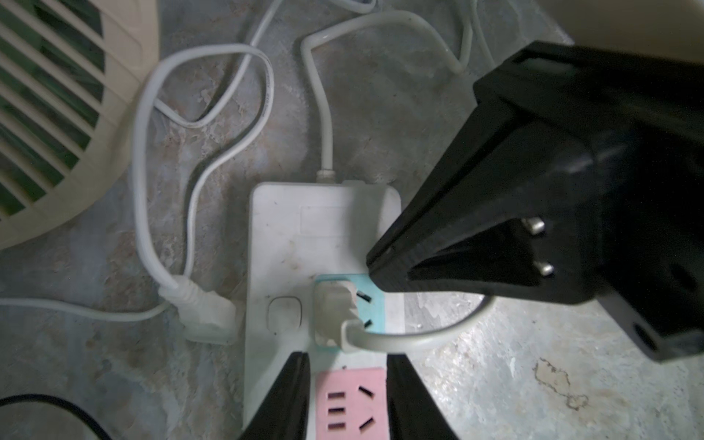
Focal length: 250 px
My fingers vs the white plug @ 336,305: how far apart, left to right in centimeters?
left 0.5 cm
how far forward must the claw go to be level with the white plug @ 336,305
Give it in centimeters.
1.5 cm
